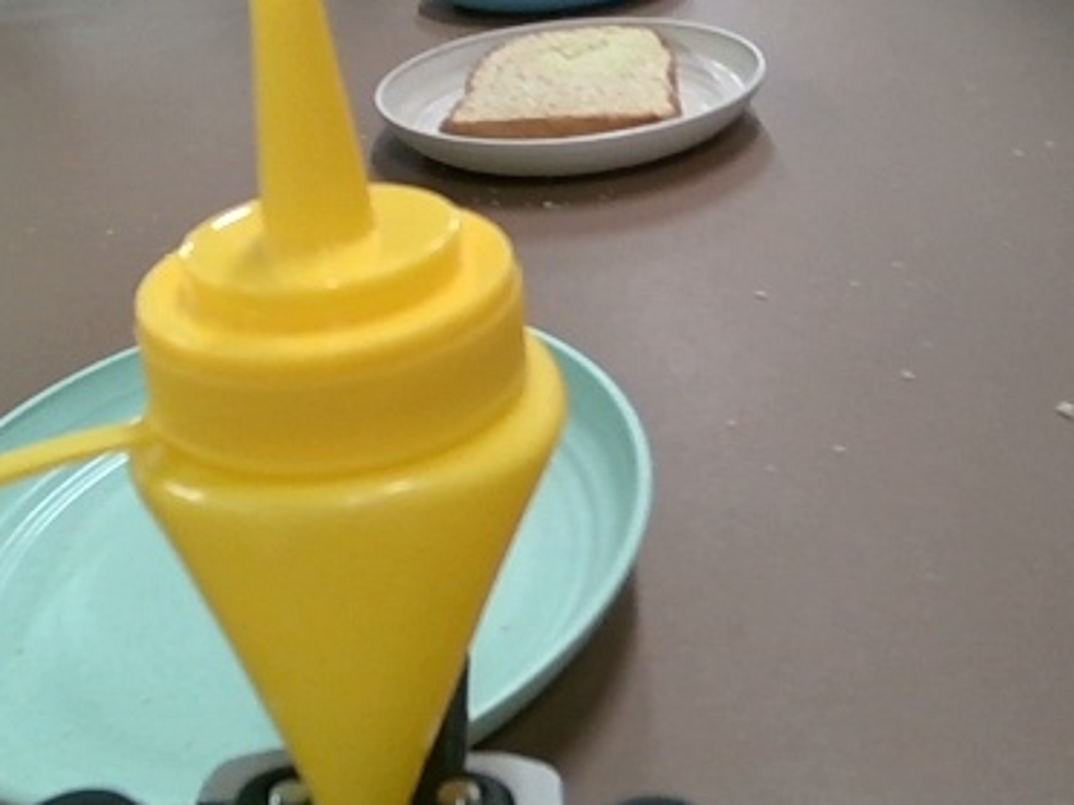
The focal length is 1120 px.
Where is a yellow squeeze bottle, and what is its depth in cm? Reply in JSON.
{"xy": [356, 402], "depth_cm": 9.4}
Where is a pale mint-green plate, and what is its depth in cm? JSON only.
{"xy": [44, 650], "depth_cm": 27.7}
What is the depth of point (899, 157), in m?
0.504
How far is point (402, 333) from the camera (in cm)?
9.4
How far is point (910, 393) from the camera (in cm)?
34.3
